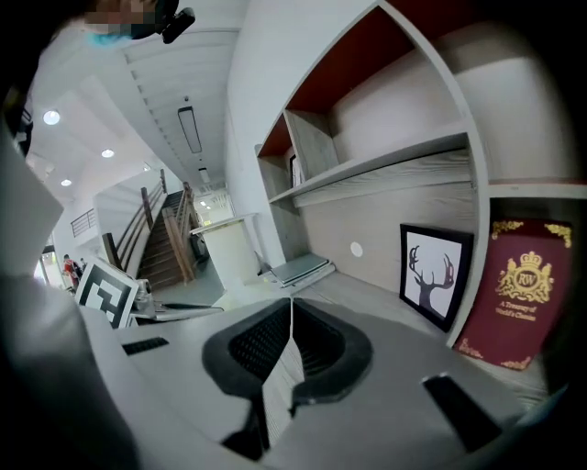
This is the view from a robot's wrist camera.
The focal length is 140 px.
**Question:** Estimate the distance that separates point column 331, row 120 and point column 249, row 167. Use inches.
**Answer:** Best guess: 42.0in.

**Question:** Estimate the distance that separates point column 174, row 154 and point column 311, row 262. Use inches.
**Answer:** Best guess: 143.3in.

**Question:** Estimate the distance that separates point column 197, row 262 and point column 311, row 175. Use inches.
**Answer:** Best guess: 135.9in.

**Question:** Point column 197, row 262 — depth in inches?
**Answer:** Close to 109.1in.

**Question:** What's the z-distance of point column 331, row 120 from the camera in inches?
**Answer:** I'd estimate 12.6in.

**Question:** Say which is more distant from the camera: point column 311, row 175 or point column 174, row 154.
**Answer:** Point column 174, row 154, I'd say.

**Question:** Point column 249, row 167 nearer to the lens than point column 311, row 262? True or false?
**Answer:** False

